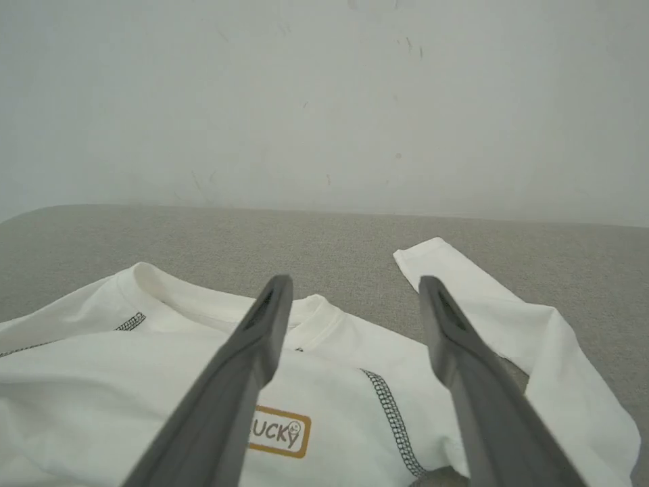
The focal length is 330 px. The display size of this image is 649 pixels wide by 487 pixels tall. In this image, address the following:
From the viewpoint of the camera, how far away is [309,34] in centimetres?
48.1

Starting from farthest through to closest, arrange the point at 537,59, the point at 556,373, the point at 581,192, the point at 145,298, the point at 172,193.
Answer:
1. the point at 172,193
2. the point at 581,192
3. the point at 537,59
4. the point at 145,298
5. the point at 556,373

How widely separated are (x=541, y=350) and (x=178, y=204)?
690 mm

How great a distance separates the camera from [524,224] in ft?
1.395

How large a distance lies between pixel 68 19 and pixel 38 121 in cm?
22.7

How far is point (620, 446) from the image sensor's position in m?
0.177

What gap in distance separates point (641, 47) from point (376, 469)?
0.594 metres

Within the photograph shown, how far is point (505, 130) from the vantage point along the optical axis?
0.495m

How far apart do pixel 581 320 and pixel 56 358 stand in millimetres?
396

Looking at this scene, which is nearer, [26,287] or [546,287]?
[546,287]

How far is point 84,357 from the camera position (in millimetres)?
223

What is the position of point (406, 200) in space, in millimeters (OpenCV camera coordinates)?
(150, -78, 602)

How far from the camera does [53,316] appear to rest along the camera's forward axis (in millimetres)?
276

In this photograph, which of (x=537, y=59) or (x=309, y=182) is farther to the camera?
(x=309, y=182)

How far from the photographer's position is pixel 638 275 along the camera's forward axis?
1.049 feet

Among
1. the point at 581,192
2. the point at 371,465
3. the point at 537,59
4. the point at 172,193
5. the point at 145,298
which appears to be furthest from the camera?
the point at 172,193

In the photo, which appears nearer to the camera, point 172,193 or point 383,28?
point 383,28

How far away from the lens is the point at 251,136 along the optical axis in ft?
1.955

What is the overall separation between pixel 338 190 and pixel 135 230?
1.073ft

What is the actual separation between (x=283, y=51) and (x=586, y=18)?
41.7 cm

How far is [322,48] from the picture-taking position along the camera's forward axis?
488mm

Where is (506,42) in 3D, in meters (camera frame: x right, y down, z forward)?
(0.248, -0.275, 0.429)

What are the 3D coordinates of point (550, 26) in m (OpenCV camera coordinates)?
(0.299, -0.289, 0.406)
